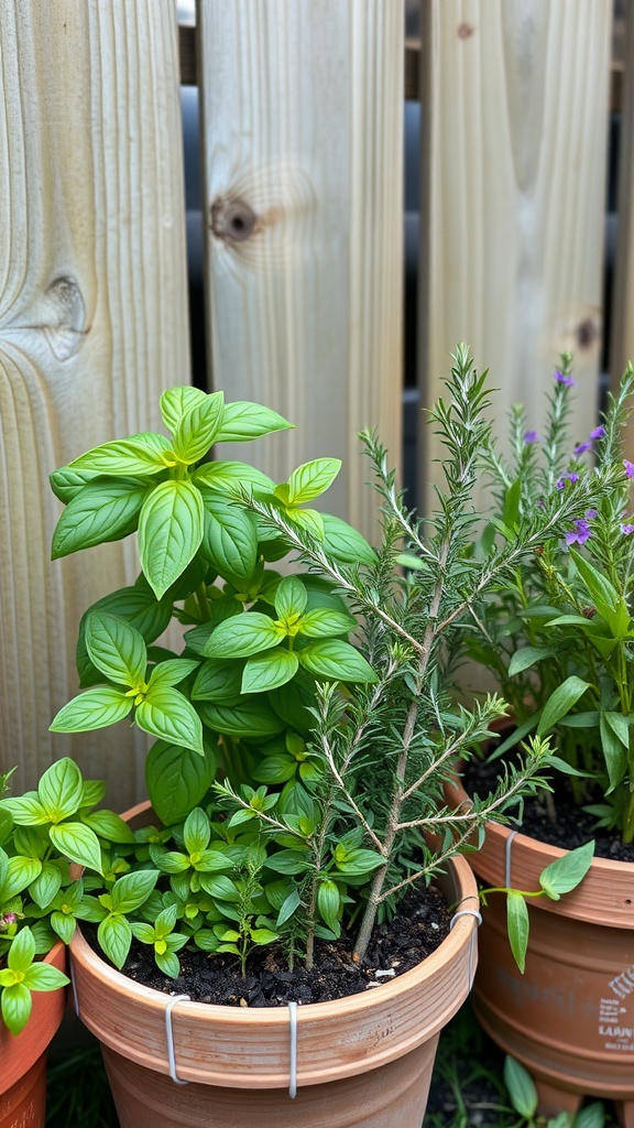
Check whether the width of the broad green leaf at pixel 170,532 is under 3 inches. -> Yes
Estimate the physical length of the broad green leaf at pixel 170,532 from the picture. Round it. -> That's around 3 inches.
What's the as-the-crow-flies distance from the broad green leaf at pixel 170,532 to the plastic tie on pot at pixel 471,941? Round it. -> Looks like 14 inches.
